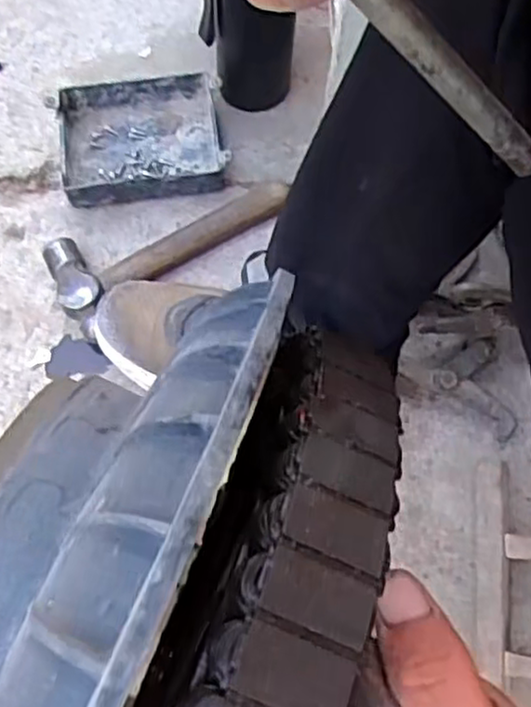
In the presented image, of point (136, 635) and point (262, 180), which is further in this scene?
point (262, 180)

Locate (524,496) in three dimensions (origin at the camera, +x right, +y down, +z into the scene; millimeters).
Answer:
(241, 133, 680)

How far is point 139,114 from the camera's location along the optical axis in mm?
753

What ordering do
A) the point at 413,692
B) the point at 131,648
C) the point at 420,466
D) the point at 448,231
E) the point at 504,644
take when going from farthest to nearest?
the point at 420,466 > the point at 504,644 > the point at 448,231 > the point at 413,692 > the point at 131,648

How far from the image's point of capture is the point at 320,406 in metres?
0.159

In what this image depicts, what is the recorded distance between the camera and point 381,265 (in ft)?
1.449

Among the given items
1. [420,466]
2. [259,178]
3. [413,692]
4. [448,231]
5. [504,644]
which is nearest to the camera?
[413,692]

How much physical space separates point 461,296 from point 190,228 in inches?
10.51

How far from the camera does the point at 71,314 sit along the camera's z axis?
2.258 ft

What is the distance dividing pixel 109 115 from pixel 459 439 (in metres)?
0.486

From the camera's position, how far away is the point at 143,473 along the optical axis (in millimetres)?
137

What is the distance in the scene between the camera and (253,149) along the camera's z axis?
2.513 ft

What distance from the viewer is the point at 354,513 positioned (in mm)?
143

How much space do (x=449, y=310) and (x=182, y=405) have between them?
22.17 inches

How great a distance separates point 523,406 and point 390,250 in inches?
13.40

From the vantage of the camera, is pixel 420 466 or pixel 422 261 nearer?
pixel 422 261

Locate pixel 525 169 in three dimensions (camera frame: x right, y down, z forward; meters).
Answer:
(0.094, -0.066, 0.259)

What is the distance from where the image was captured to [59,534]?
0.532 feet

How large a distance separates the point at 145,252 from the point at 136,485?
1.927 ft

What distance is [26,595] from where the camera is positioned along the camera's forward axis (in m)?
0.156

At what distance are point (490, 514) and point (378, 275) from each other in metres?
0.305

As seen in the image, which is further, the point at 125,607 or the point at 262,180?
the point at 262,180

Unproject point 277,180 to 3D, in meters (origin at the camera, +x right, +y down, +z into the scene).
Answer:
(0.013, -0.180, 0.745)
